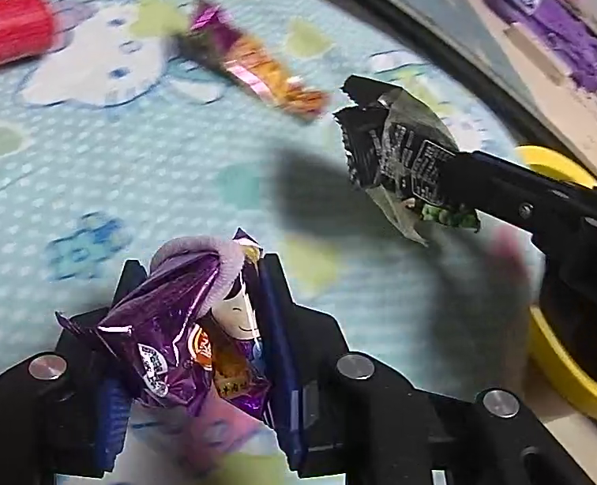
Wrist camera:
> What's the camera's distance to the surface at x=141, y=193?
Around 16.7 centimeters.
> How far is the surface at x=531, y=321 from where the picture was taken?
Around 21.8 centimeters.
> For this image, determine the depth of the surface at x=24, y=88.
Around 16.9 centimeters.
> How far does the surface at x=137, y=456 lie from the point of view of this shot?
Around 11.9 centimeters.
